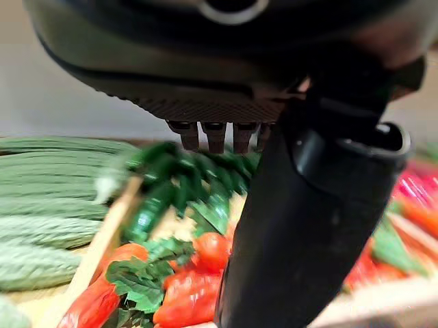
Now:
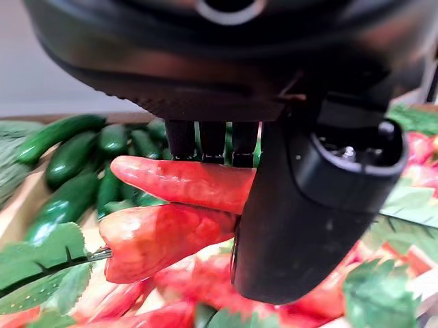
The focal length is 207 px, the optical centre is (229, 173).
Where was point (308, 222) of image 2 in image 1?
on the gripper
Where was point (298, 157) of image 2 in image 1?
on the gripper
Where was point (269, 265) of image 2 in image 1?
on the gripper
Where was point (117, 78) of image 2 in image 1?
on the gripper
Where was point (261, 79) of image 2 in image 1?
on the gripper
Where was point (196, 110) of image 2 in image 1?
on the gripper
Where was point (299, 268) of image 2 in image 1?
on the gripper
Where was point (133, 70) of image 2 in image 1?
on the gripper
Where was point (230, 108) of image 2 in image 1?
on the gripper
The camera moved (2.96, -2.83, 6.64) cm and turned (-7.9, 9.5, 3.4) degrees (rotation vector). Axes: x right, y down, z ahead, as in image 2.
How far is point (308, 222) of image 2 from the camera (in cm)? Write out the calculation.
In image 1: it moves with the camera, so can't triangulate
Estimated depth ≈ 5.8 cm
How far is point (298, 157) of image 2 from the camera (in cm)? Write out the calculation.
In image 1: it moves with the camera, so can't triangulate
Estimated depth ≈ 5.3 cm
